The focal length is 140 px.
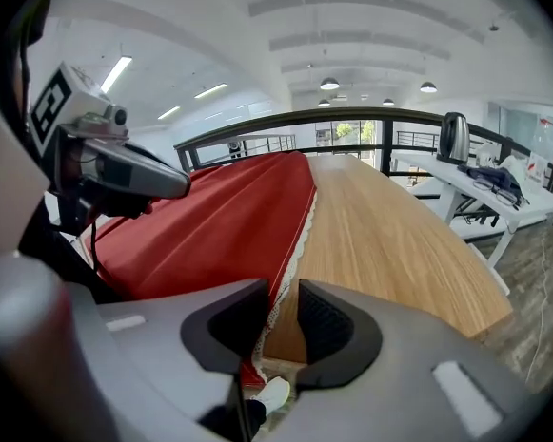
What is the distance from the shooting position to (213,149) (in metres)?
5.560

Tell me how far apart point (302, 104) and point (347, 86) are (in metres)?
2.326

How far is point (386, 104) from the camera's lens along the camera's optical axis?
13.377 feet

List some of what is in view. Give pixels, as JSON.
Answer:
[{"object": "kettle", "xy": [453, 140]}]

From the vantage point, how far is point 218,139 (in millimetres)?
899

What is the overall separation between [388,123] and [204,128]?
6876 mm

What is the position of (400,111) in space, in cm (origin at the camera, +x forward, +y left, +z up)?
(52.9, -71.7, 62.8)

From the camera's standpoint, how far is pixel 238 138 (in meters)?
1.889

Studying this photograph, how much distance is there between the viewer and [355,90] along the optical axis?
4.318m

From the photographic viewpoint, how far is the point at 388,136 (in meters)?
0.654

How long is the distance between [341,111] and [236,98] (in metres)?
5.702

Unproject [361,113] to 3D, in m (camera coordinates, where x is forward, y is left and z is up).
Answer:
(0.611, -0.477, 0.606)

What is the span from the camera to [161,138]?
513.7cm

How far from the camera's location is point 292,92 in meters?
5.402
